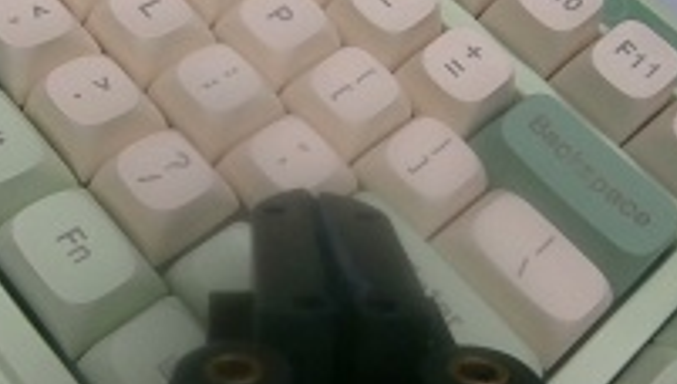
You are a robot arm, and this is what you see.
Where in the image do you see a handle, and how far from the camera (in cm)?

not in frame

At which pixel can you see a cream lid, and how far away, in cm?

can't see any cream lid

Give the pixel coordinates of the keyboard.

x=244, y=85

